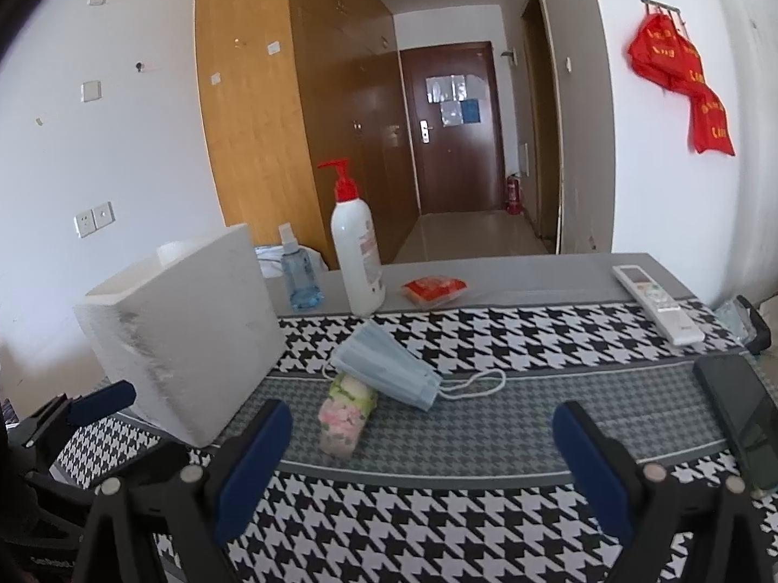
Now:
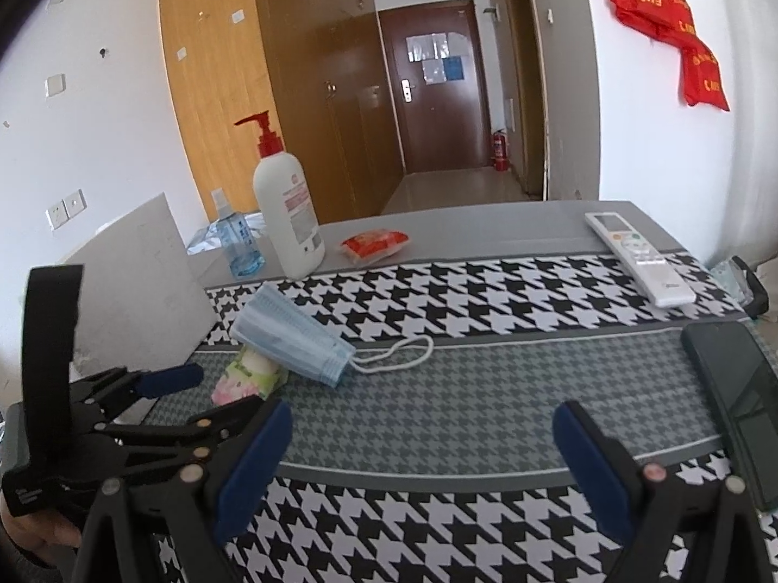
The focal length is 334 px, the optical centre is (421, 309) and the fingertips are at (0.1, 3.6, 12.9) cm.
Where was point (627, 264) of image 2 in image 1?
[649, 310]
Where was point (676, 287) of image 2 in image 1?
[688, 329]
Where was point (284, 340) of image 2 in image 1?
[389, 370]
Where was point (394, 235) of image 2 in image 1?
[454, 282]
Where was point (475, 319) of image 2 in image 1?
[533, 357]
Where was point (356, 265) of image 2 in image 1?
[421, 307]
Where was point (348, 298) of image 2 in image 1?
[418, 336]
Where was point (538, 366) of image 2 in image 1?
[588, 392]
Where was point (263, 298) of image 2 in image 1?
[368, 333]
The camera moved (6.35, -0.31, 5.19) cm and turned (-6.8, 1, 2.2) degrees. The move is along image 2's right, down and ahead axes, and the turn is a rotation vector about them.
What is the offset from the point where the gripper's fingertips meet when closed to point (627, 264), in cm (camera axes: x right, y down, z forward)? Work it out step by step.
Match in image 1: (649, 310)
Lens distortion: too large to triangulate
Estimated depth ≈ 27.3 cm
Right of the camera ≈ 19.7 cm
Down from the camera ≈ -4.4 cm
Offset = (right, down, depth) − fingertips = (19.7, -4.4, 27.3) − (0.1, 3.6, 12.9) = (19.6, -8.0, 14.4) cm
Would the fingertips close on that exact spot? no
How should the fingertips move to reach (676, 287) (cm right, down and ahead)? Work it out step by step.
Match in image 1: (688, 329)
Lens distortion: too large to triangulate
Estimated depth ≈ 23.1 cm
Right of the camera ≈ 22.5 cm
Down from the camera ≈ -2.0 cm
Offset = (right, down, depth) − fingertips = (22.5, -2.0, 23.1) − (0.1, 3.6, 12.9) = (22.4, -5.6, 10.2) cm
Would the fingertips close on that exact spot? no
